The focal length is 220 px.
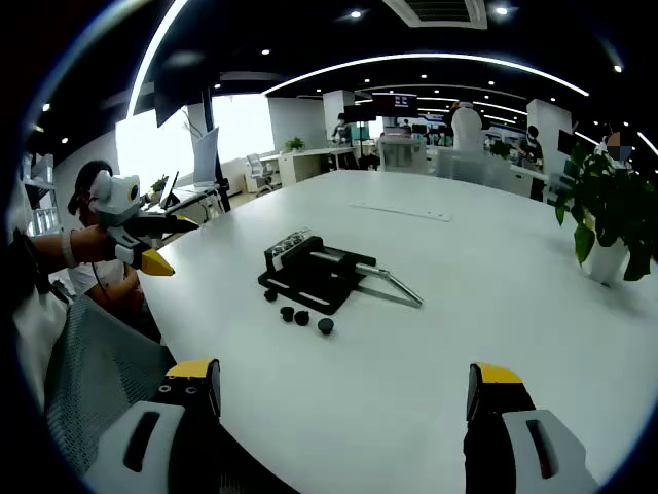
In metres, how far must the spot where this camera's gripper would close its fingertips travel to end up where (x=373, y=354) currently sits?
0.101

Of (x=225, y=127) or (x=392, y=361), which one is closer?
(x=392, y=361)

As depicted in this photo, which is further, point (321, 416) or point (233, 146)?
point (233, 146)

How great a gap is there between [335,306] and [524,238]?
0.490 metres

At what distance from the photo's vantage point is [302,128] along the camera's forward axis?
522.1 centimetres

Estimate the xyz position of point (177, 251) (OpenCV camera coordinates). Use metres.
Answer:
(-0.457, -0.024, 0.486)

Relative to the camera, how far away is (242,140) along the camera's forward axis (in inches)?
161.77

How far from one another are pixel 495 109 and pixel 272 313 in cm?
701.7

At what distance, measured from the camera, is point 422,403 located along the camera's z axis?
0.157 m

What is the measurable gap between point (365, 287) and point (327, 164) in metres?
4.706

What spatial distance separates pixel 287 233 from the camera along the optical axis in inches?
19.44

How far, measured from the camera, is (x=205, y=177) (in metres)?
0.764

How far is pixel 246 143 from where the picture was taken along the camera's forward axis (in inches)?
166.05

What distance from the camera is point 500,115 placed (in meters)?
3.759

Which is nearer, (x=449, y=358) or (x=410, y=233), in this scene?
(x=449, y=358)

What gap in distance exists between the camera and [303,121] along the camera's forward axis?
5.177m

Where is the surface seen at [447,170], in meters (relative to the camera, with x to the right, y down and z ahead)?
(0.650, -0.543, 1.121)

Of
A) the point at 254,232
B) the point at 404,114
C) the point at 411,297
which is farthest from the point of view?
the point at 404,114

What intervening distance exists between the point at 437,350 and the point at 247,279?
30.8 cm

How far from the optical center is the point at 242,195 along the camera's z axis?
4426 mm

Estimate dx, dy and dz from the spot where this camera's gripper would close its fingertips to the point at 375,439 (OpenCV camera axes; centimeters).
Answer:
(2.6, 8.9, 0.9)

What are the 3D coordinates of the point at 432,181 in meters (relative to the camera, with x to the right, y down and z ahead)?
(0.417, -0.355, 0.878)

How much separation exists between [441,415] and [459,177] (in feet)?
4.316

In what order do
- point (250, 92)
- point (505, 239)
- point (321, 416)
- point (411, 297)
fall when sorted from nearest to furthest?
point (321, 416), point (411, 297), point (505, 239), point (250, 92)

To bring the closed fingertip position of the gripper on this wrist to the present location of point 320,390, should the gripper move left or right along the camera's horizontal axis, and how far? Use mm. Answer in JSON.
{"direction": "left", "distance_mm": 23}

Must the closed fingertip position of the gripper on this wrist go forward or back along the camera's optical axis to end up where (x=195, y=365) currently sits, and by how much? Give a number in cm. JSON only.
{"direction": "back", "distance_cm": 5.9}

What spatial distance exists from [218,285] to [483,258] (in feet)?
1.578
